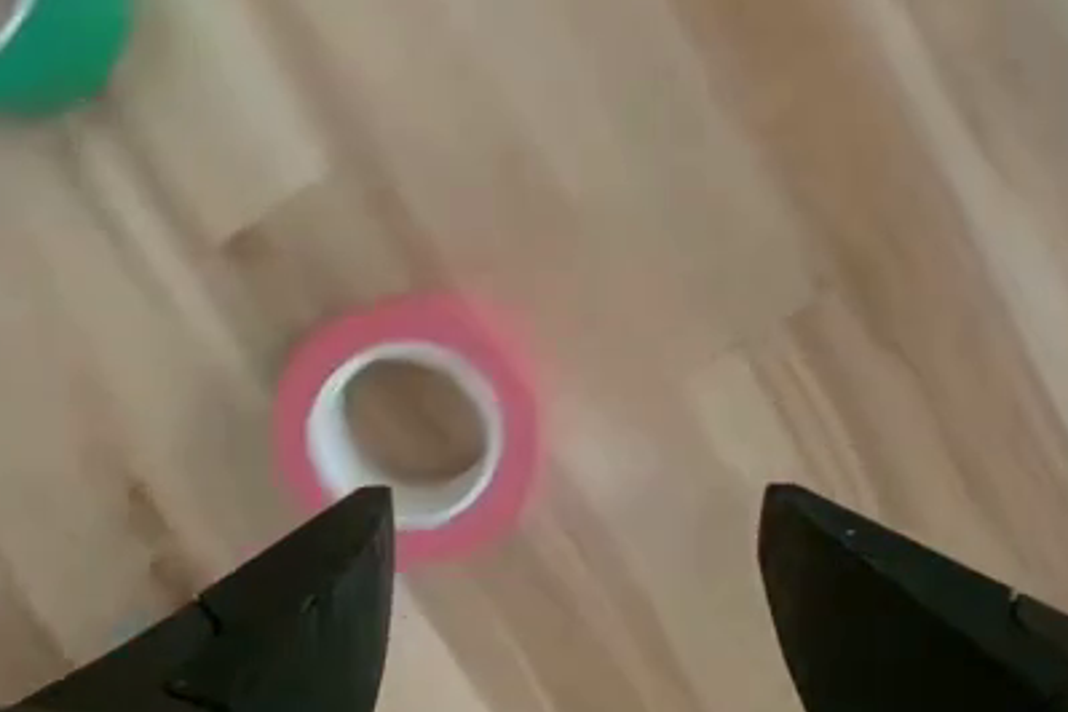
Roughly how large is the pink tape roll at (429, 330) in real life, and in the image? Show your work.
True size ~ 6.1 cm
Edges: (351, 316), (468, 551)
Size in the image = sqrt((468 - 351)**2 + (551 - 316)**2) = 263 px
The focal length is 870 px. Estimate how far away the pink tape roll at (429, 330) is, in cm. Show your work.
Depth = focal length * true size / size in the image = 870 * 6.1 / 263 = 20.2 cm
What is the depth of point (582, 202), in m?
0.211
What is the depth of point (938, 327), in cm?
21.2
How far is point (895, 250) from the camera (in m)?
0.209
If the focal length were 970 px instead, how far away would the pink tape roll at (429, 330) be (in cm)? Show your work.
Depth = focal length * true size / size in the image = 970 * 6.1 / 263 = 22.5 cm
